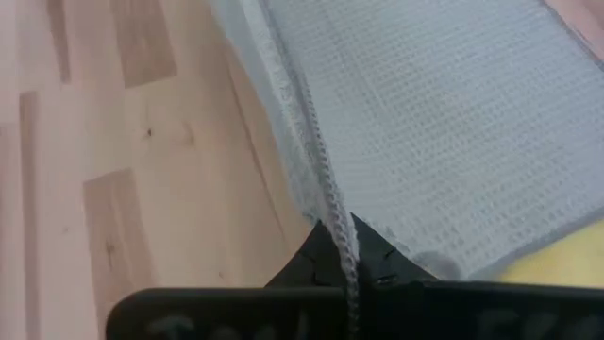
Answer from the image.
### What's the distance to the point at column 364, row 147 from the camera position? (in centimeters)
It's about 24.0 centimeters away.

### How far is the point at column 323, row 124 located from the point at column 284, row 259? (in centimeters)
Best guess: 10.9 centimeters.

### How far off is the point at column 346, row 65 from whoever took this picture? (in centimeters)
26.8 centimeters, roughly.

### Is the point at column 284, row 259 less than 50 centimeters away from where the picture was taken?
yes

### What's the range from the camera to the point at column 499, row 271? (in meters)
The camera is 0.205 meters from the point at column 499, row 271.

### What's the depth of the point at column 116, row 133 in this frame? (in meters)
0.248 meters or so.

